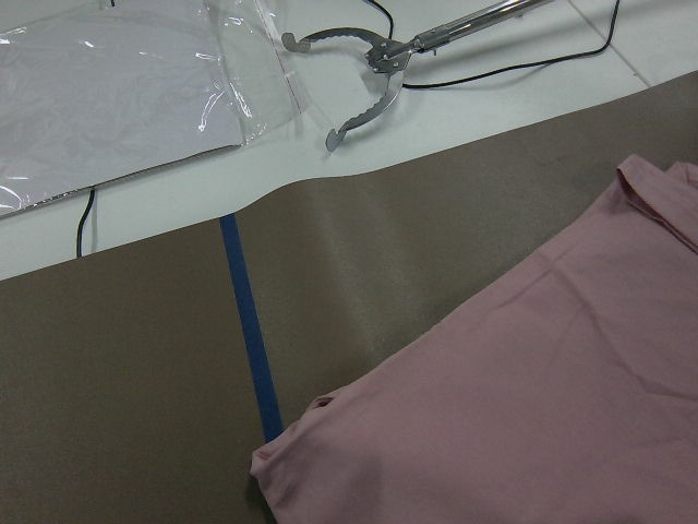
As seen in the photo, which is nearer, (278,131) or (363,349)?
(363,349)

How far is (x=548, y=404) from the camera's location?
251mm

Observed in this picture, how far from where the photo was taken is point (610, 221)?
0.988 feet

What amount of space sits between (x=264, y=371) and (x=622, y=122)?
11.08 inches

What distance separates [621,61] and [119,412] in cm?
55.3

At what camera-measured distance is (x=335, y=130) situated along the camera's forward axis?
0.50 metres

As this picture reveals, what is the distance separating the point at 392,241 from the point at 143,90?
0.39 meters

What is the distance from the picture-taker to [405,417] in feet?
0.83

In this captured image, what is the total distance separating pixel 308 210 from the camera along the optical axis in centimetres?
32.3

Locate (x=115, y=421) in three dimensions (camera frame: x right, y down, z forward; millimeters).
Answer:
(-123, 82, 265)

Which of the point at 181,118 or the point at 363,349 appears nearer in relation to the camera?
the point at 363,349

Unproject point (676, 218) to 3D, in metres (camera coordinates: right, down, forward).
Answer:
(0.192, -0.027, 0.298)

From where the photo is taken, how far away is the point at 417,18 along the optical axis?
0.58 metres

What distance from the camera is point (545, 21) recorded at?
562 mm

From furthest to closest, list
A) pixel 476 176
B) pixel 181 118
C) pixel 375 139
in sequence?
pixel 181 118, pixel 375 139, pixel 476 176

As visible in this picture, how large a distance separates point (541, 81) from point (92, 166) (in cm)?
45.8

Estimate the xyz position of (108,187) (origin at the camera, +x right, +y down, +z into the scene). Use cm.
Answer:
(-23.3, -7.5, 49.0)

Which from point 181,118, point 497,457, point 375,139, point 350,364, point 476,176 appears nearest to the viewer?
point 497,457

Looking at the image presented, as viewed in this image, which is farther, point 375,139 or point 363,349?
point 375,139

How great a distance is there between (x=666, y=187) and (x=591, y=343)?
0.394ft

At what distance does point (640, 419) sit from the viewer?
24.3 cm

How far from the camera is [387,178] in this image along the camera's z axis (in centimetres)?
33.1

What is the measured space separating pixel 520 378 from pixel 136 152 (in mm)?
425
